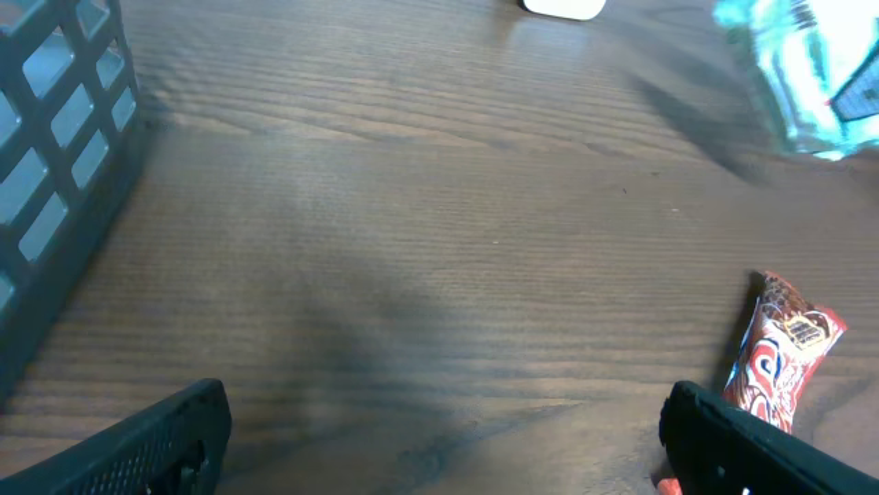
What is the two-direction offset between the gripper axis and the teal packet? 21.3 cm right, 6.7 cm up
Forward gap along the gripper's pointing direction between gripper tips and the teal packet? 21.7 cm
